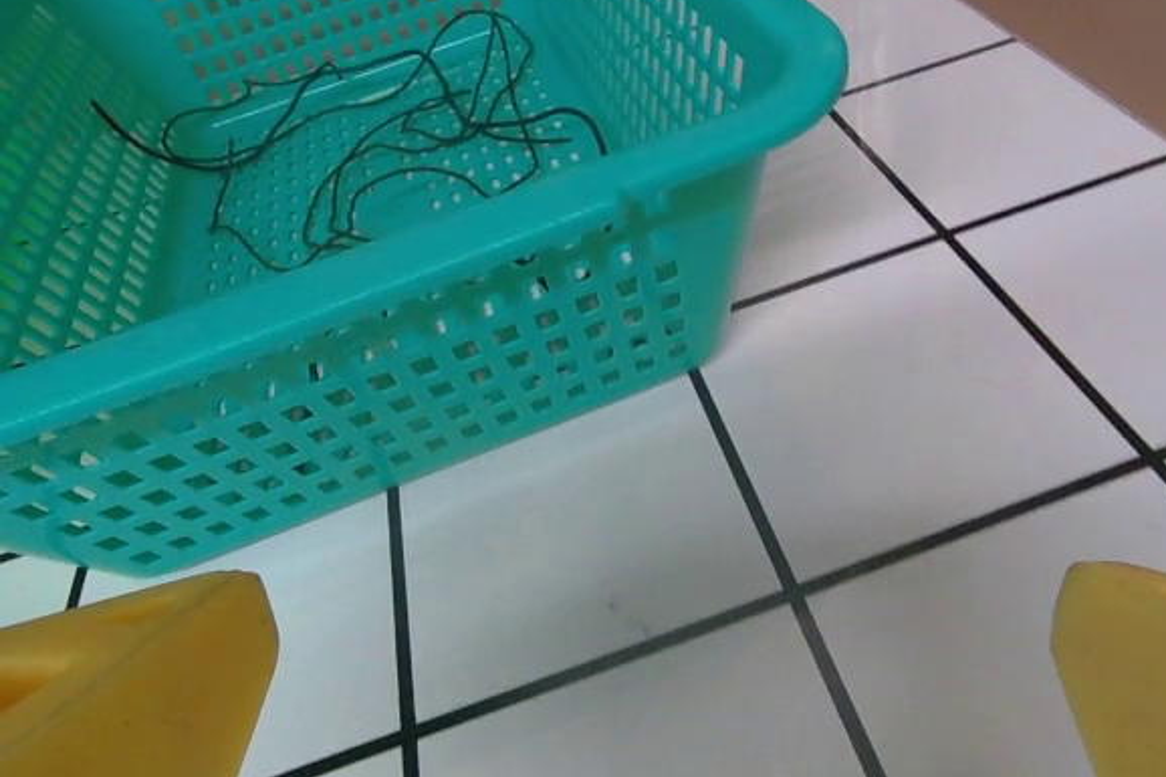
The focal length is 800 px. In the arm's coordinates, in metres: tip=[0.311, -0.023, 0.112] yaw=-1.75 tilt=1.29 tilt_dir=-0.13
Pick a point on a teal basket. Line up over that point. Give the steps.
Teal basket: at (505, 350)
Going straight down, the gripper lands: below the image
Gap right in the image: about -0.047 m
Gap up in the image: about 0.096 m
Image right, in the arm's axes = (cos(yaw), sin(yaw)) = (cos(-1.75), sin(-1.75)) = (-0.178, -0.984)
Image up, in the arm's axes = (-sin(yaw), cos(yaw)) = (0.984, -0.178)
Move = gap right * image right + gap up * image up = -0.047 * (-0.178, -0.984) + 0.096 * (0.984, -0.178) = (0.103, 0.029) m
New position = tip + move = (0.311, -0.023) + (0.103, 0.029) = (0.414, 0.006) m
Length of the move = sqrt(0.103^2 + 0.029^2) = 0.107 m
Lined up already (within 0.02 m)? 0.107 >= 0.02, so no
